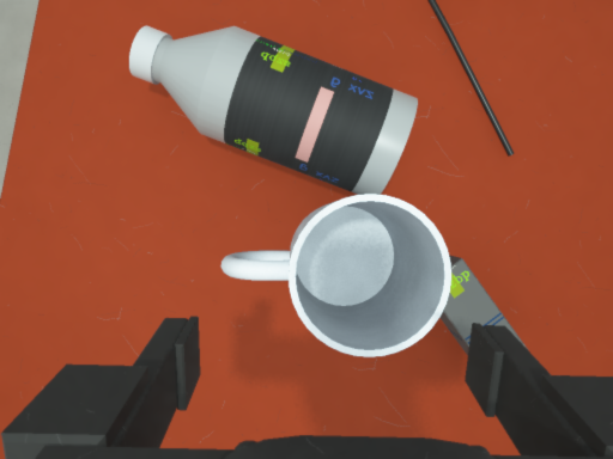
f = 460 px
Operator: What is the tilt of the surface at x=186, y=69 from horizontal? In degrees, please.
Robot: 34°
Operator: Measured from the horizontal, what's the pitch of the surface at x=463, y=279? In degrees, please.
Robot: 0°
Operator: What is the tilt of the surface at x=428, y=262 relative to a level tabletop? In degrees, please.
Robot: 90°
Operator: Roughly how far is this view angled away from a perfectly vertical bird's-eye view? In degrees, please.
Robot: 2°
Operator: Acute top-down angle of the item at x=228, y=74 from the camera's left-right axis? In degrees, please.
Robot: 21°
